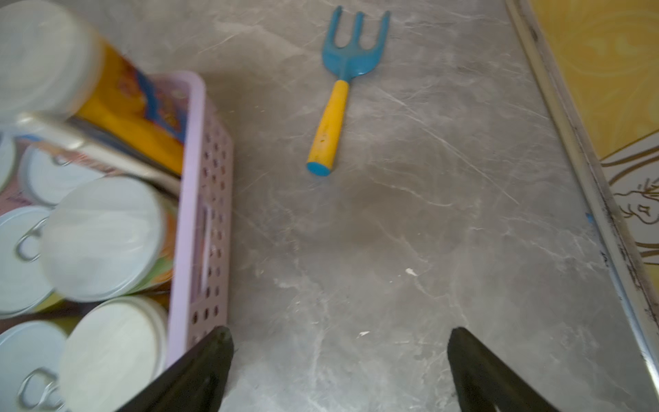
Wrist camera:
Question: What's the lateral misalignment of the yellow handle relative to the jaws? (in mm)
Answer: left by 11 millimetres

Question: From the wrist camera view, how far is the white-lidded can at pixel column 108, row 241 from the fingertips? (in mm)
Answer: around 167 millimetres

Question: Up or down from the gripper's aim in the wrist cam: how far to the yellow handle? (in mm)
Answer: up by 37 millimetres

Question: 300 millimetres forward along the gripper axis — would that still leave it short of the yellow handle?
Answer: no

